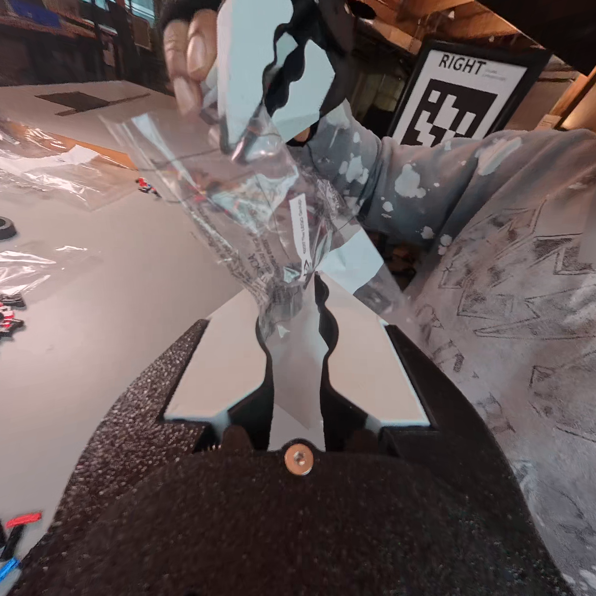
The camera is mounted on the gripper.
**Where along the depth axis is the point at column 234, row 349, counting from the camera? Round it. Say it as you would aloud.**
eight centimetres

**what depth is the point at column 322, row 430 at
Round it. Say it as you would aloud.**
twenty-seven centimetres

**What's the 3D distance the point at column 374, row 400 to the point at column 322, row 430? Round it. Say it as you would aloud.**
twenty-three centimetres

**I'd like the distance from the camera to the point at column 289, row 157. Round it. Say it as you would aloud.**
twelve centimetres

**What is the depth value of the point at column 301, row 265? Round it. Say it as you would aloud.**
twelve centimetres

**Along the optical axis, what's the offset from the point at column 374, row 400 to the point at column 584, row 102? Round it. Say it as you would aloud.**
three hundred seventy-three centimetres

**Can you tell how far the point at column 8, row 219 is from the camera? Round it. Say it as you would aloud.**
thirty-four centimetres

